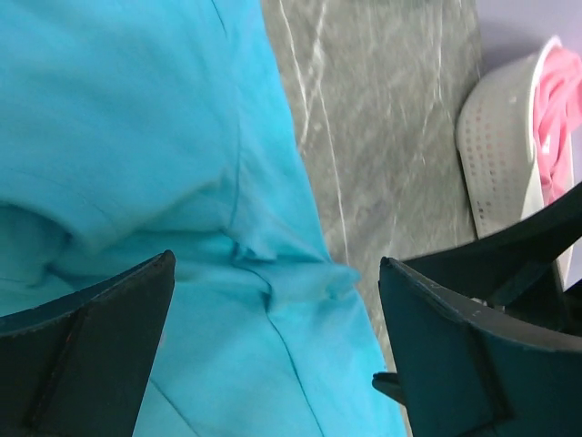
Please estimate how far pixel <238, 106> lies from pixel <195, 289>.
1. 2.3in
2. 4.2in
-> 2. 4.2in
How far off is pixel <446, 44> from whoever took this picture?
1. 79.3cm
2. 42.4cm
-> 2. 42.4cm
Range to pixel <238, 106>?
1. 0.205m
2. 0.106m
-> 1. 0.205m
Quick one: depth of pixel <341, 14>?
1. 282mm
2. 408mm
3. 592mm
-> 1. 282mm
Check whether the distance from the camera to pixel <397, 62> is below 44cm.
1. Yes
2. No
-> 1. Yes
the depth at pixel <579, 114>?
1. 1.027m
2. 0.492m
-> 2. 0.492m
